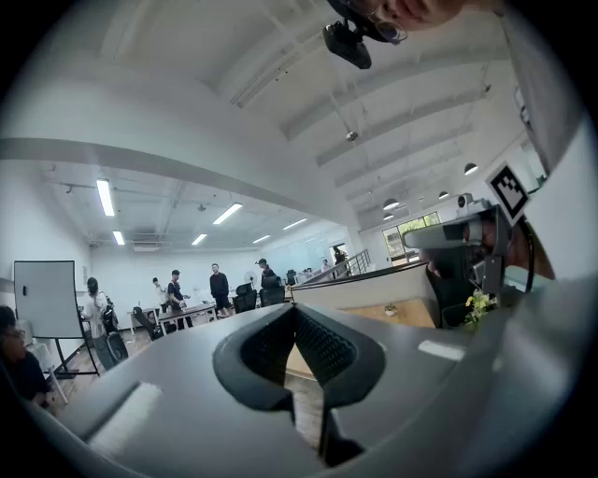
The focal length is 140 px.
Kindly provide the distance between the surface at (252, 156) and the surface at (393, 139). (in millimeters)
4159 millimeters

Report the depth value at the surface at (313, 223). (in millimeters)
6632 millimeters

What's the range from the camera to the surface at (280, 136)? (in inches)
92 inches

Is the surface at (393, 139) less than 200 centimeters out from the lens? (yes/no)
no

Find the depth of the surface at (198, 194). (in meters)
3.38 meters

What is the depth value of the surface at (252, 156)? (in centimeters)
152 centimeters

